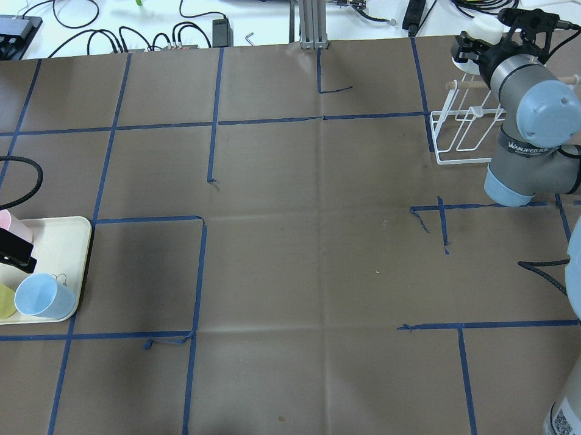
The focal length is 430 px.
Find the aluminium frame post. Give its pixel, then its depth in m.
(312, 13), 0.975 m
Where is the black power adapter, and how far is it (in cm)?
(222, 35), 119.3 cm
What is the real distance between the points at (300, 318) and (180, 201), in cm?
36.2
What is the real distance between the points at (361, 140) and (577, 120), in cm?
47.1
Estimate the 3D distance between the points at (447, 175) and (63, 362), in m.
0.839
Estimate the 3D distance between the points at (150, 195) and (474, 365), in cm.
72.8
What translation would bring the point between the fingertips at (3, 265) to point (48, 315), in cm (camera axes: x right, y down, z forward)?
-4.6, 11.3, 18.0
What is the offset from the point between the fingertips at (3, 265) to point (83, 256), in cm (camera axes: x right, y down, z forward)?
-2.0, 0.8, 25.4
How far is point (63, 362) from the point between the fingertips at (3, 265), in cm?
26.8
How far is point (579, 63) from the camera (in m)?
1.006
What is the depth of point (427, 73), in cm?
101.7
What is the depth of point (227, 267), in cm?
84.6
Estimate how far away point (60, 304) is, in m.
0.775
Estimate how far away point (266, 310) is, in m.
0.806
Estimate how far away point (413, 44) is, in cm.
105.7
